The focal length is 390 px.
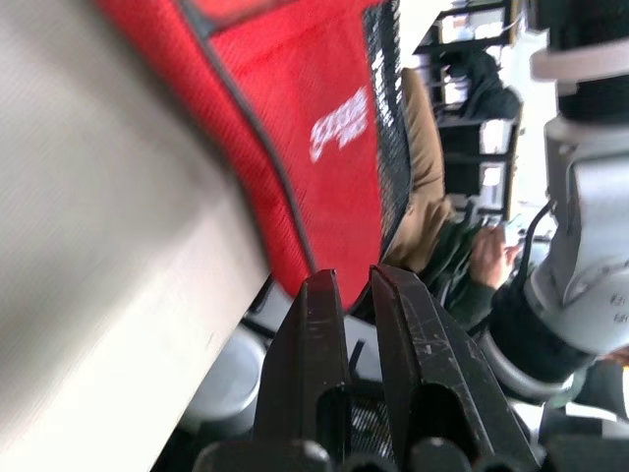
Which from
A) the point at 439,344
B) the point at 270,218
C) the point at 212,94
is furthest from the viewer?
the point at 270,218

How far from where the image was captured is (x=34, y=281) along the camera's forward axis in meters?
0.08

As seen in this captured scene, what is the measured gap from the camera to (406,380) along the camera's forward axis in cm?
6.3

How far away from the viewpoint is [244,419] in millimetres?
317

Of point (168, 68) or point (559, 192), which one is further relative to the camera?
point (559, 192)

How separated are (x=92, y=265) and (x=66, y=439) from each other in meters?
0.04

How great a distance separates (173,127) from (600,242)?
19.4 centimetres

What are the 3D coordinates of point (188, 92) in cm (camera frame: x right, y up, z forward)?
(-3.0, 3.6, 9.0)

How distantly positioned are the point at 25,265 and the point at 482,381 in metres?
0.09

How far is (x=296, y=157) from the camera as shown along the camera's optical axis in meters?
0.12

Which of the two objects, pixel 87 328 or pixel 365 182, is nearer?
pixel 87 328

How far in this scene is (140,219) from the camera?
3.78 inches

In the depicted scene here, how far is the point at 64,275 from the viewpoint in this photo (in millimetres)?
82

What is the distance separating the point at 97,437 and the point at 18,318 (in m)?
0.04

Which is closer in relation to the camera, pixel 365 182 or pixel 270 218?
pixel 270 218

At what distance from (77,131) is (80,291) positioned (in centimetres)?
3.5

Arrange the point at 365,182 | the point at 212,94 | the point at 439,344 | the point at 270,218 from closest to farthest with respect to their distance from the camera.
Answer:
1. the point at 439,344
2. the point at 212,94
3. the point at 270,218
4. the point at 365,182

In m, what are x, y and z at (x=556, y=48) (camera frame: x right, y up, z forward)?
(0.100, 0.081, 0.155)

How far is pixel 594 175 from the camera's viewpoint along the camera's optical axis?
0.17 meters

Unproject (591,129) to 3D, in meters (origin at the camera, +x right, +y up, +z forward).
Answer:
(0.124, 0.051, 0.169)

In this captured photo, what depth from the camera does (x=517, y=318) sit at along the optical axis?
0.24 meters

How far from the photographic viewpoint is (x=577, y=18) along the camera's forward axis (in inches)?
5.70
